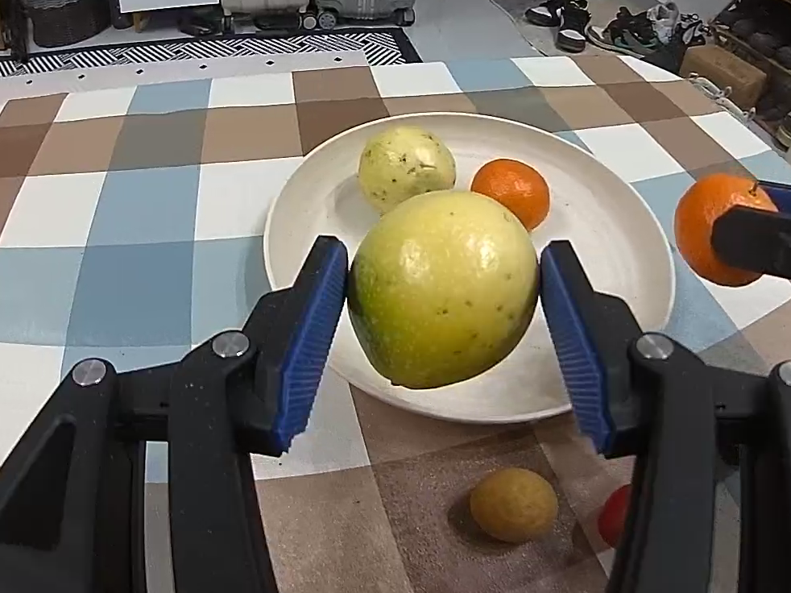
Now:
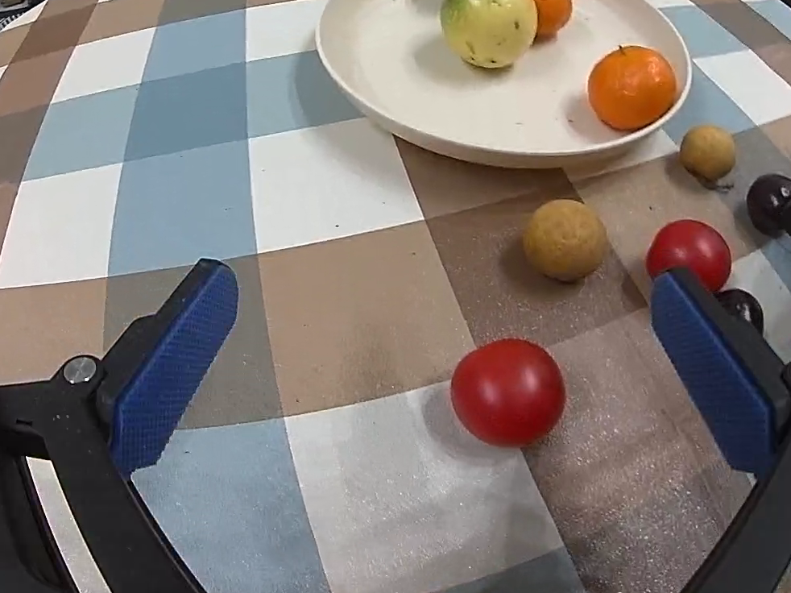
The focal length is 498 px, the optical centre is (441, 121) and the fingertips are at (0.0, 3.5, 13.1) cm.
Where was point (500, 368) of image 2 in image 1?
out of view
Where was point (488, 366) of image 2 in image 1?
out of view
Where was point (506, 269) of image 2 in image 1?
[453, 523]
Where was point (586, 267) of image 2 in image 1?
[534, 536]
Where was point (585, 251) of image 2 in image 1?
[532, 528]
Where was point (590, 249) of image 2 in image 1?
[538, 526]
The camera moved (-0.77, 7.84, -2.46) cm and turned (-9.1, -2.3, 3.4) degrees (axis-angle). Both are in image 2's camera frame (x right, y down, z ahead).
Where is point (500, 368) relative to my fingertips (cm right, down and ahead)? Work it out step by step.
Match in image 1: out of view, so can't triangulate
Depth ≈ 14.6 cm
Right of the camera ≈ 1.9 cm
Down from the camera ≈ 8.0 cm
From the fingertips = (right, down, depth) - fingertips = (1.9, 8.0, 14.6) - (0.0, 3.5, 13.1) = (1.9, 4.5, 1.5) cm
Between the fingers? no
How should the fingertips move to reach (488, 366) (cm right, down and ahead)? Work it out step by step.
Match in image 1: out of view, so can't triangulate
Depth ≈ 14.7 cm
Right of the camera ≈ 1.5 cm
Down from the camera ≈ 8.0 cm
From the fingertips = (right, down, depth) - fingertips = (1.5, 8.0, 14.7) - (0.0, 3.5, 13.1) = (1.5, 4.5, 1.6) cm
Between the fingers? no
